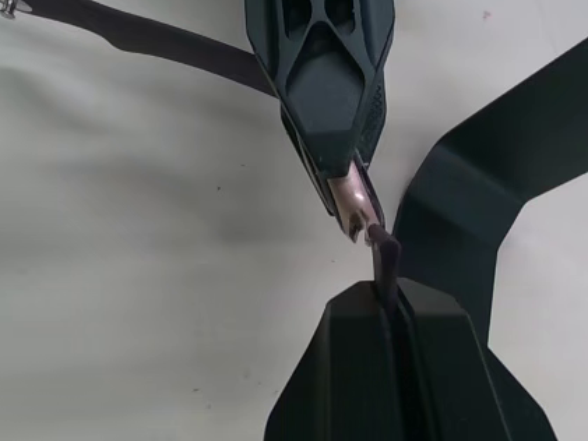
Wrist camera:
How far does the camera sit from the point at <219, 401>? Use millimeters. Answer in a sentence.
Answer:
The estimated depth of the point at <219, 401> from the camera is 182 millimeters.
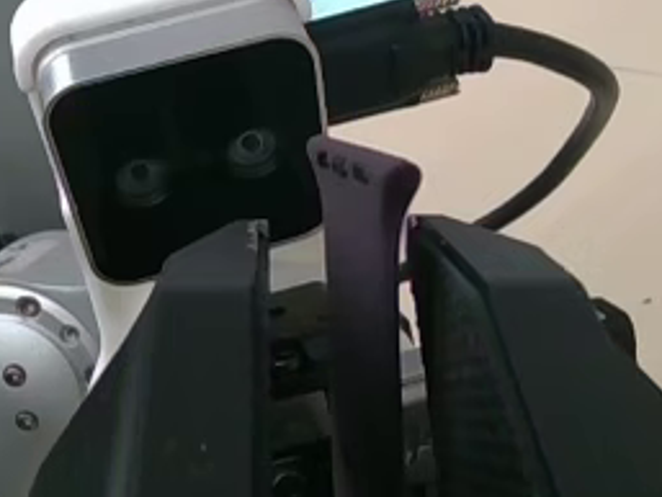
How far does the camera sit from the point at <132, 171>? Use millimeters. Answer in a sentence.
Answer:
The estimated depth of the point at <132, 171> from the camera is 153 millimeters.
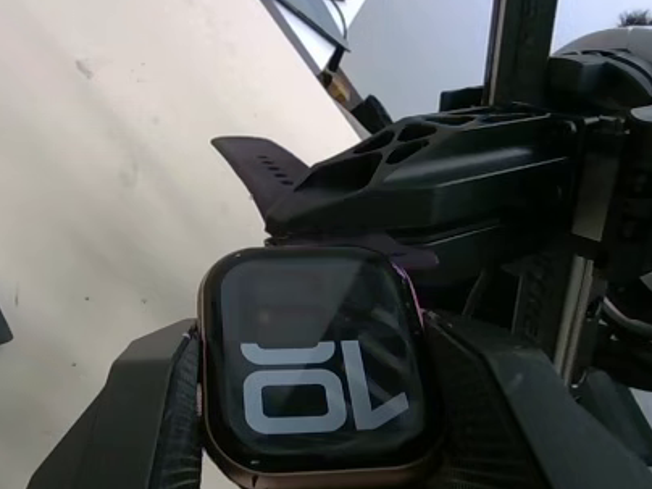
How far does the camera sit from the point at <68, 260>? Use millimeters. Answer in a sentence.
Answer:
The estimated depth of the point at <68, 260> from the camera is 224 millimeters.
